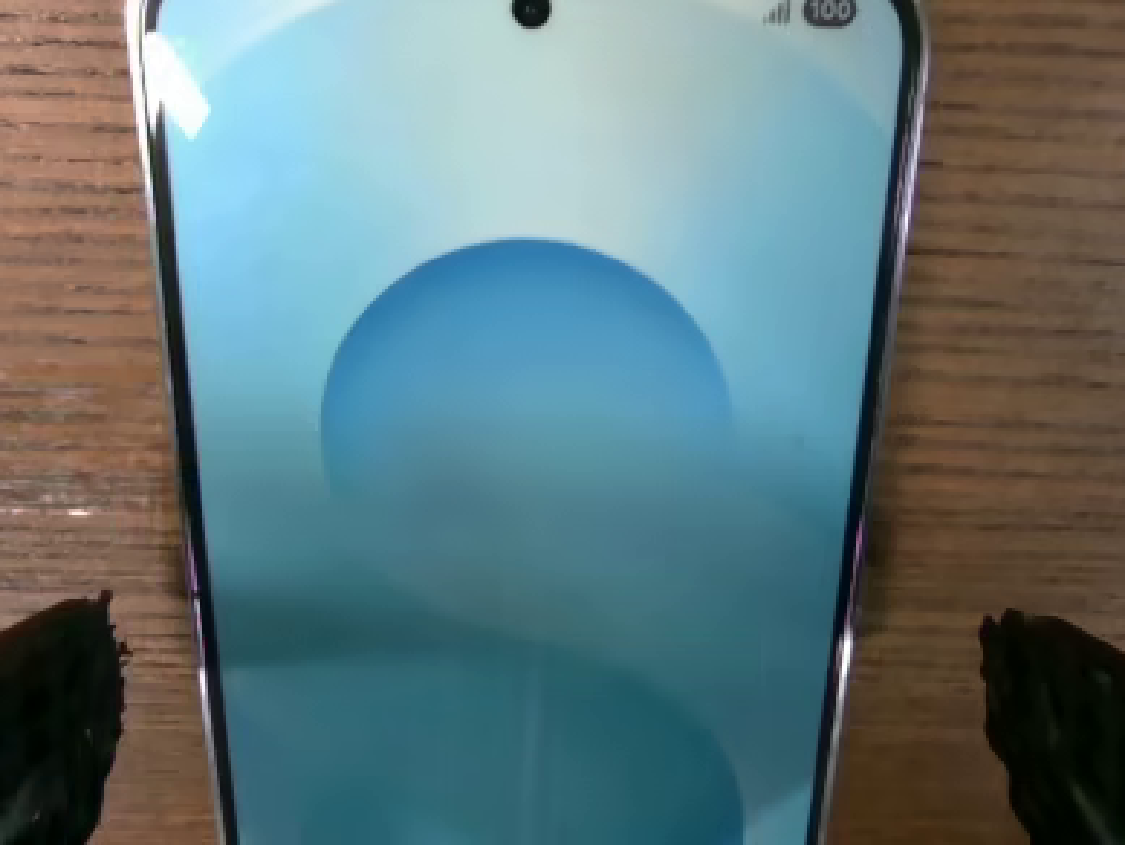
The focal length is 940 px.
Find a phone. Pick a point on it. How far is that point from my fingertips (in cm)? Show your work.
Where the fingertips would meet: at (565, 659), depth: about 9.5 cm
Phone: at (530, 163), depth: about 8.6 cm
Forward = object depth - fingertip depth = 8.6 - 9.5 = -0.9 cm
Right of the fingertips: about -0.3 cm
Down from the fingertips: about -4.9 cm
Total distance = sqrt(forward^2 + right^2 + down^2) = sqrt((-0.9)^2 + (-0.3)^2 + (-4.9)^2) = 5.0 cm
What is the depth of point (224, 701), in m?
0.102
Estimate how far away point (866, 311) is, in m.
0.092
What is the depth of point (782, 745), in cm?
10.7
